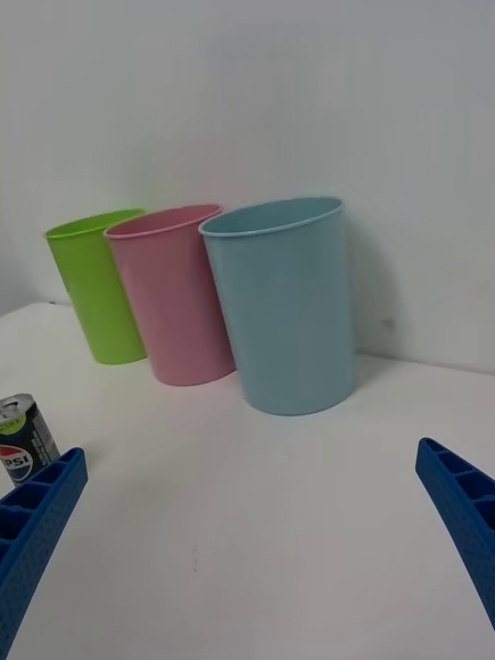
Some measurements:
(1) Between the surface at (330, 312) and the surface at (215, 315), how much farther out is the latter? Answer in inches. Roughly is fine.
Solution: 5 inches
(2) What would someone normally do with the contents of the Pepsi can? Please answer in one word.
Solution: Drink
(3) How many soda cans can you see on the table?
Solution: Just one
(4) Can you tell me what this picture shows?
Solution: Green, pink and light blue bins stand in a row against a white wall on a white surface, with a Pepsi can at the left and blue gripper fingers at the bottom edges.
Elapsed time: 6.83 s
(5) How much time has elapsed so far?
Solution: The elapsed time is 6.83 s.
(6) please estimate depth for the pink bin seen at (174, 293)
Answer in inches. Roughly is fine.
Solution: 22 inches
